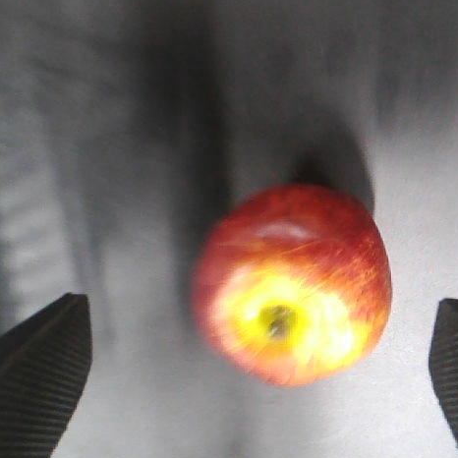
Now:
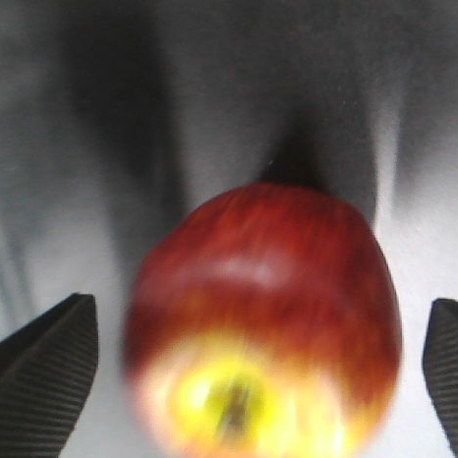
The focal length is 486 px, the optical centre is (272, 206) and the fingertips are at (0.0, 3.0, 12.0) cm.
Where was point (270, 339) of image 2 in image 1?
[304, 271]
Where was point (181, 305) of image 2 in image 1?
[245, 251]
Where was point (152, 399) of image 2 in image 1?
[222, 314]
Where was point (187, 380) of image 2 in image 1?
[247, 299]
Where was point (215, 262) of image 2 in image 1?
[268, 223]
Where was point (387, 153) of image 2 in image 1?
[381, 168]
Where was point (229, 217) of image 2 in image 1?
[275, 197]
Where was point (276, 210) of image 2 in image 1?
[307, 193]
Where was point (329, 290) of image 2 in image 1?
[343, 241]
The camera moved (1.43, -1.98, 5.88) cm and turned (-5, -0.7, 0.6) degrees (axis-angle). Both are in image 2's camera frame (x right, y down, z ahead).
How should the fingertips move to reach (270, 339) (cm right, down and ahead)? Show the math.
In image 1: (304, 271)
Lens distortion: small
With the camera's turn undone = (304, 271) rotated by (5, 0.7, -0.6) degrees = (310, 228)
Disparity in y = 228 - 339 = -111 px
Pixels from centre = 228 - 206 = 22 px
Depth = (focal length * move down - pixels from centre * move ahead) / disparity = (486 * (-1.98) - 22 * 5.88) / (-111) = (-962.28 - 129.36) / (-111) = -1091.64 / (-111) = 9.8 cm
Right of the camera = (x - centre x) * depth / focal length = (270 - 272) * 9.8 / 486 = 0.0 cm
Down from the camera = (y - centre y) * depth / focal length = (339 - 206) * 9.8 / 486 = 2.7 cm
Offset = (right, down, depth) - fingertips = (0.0, 2.7, 9.8) - (0.0, 3.0, 12.0) = (0.0, -0.3, -2.2) cm
Between the fingers? maybe
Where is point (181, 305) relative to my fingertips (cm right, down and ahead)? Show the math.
In image 1: (245, 251)
Lens distortion: small
With the camera's turn undone = (245, 251) rotated by (5, 0.7, -0.6) degrees = (251, 209)
Disparity in y = 209 - 305 = -96 px
Pixels from centre = 209 - 206 = 3 px
Depth = (focal length * move down - pixels from centre * move ahead) / disparity = (486 * (-1.98) - 3 * 5.88) / (-96) = (-962.28 - 17.64) / (-96) = -979.92 / (-96) = 10.2 cm
Right of the camera = (x - centre x) * depth / focal length = (181 - 272) * 10.2 / 486 = -1.9 cm
Down from the camera = (y - centre y) * depth / focal length = (305 - 206) * 10.2 / 486 = 2.1 cm
Offset = (right, down, depth) - fingertips = (-1.9, 2.1, 10.2) - (0.0, 3.0, 12.0) = (-1.9, -0.9, -1.8) cm
Between the fingers? maybe
